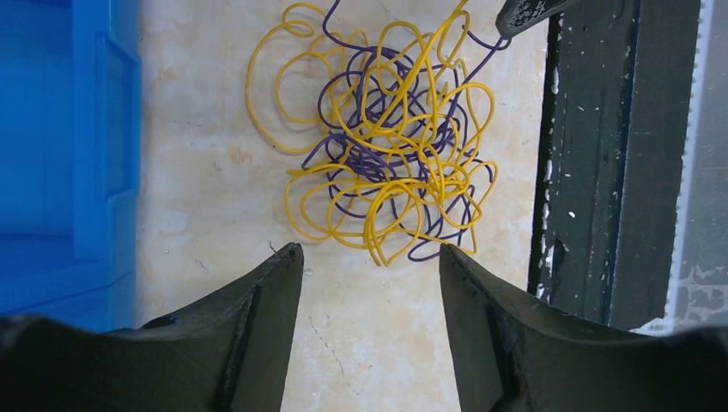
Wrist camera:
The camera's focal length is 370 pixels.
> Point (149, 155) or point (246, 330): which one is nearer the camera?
Point (246, 330).
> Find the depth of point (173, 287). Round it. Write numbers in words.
Nine inches.
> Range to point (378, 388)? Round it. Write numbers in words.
Ten inches.
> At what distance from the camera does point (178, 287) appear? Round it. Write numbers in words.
Nine inches.
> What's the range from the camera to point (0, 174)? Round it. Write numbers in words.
Eight inches.
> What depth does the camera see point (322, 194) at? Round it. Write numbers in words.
Nine inches.
